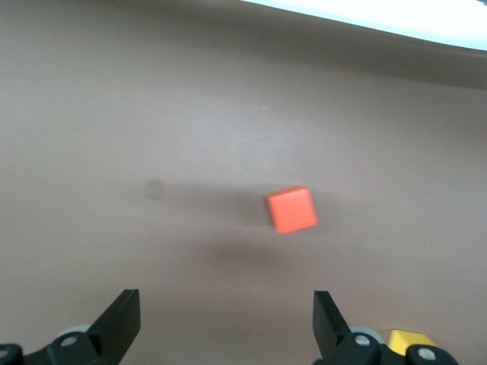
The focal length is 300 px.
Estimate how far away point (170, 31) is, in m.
0.403
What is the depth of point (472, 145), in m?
0.420
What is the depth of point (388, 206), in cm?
42.7
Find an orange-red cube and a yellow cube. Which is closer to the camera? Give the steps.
Orange-red cube: pixel (291, 207), depth ≈ 38.4 cm
Yellow cube: pixel (401, 338), depth ≈ 42.8 cm
Compare the depths: 38.4 < 42.8
Closer: orange-red cube
